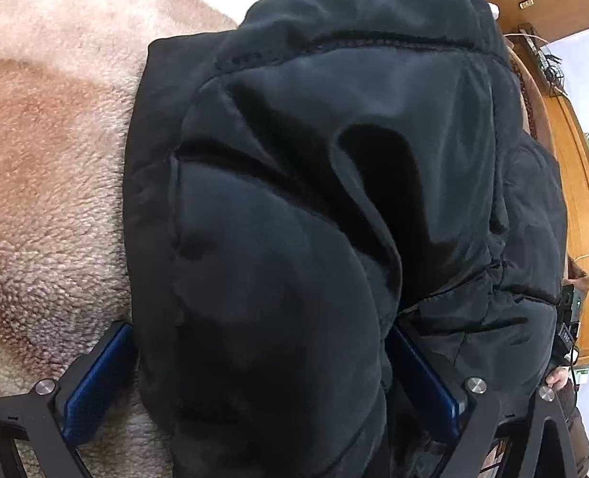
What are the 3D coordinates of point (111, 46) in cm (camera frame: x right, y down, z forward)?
(-7.5, -8.3, 8.7)

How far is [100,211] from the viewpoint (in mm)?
80

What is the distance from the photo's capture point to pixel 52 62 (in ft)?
0.223

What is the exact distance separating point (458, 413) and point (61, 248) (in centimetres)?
12.2

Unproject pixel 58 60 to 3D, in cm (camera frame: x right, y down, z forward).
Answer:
(-8.8, -7.0, 7.0)

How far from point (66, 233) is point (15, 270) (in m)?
0.021

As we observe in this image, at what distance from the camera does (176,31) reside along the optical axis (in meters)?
0.112

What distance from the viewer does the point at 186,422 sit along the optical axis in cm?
6.5

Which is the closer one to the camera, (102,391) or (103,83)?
(102,391)

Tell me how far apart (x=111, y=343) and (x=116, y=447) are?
0.132 feet

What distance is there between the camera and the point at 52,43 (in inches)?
2.63

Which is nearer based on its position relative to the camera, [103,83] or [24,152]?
[24,152]

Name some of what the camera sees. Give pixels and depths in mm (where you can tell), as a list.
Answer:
- fleece blanket (25, 142): 62 mm
- black quilted puffer jacket (312, 171)

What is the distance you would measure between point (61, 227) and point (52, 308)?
1.01 inches

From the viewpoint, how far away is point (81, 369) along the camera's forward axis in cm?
5.9

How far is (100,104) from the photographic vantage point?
0.083 metres

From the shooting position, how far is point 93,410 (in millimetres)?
56

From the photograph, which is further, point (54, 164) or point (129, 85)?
point (129, 85)
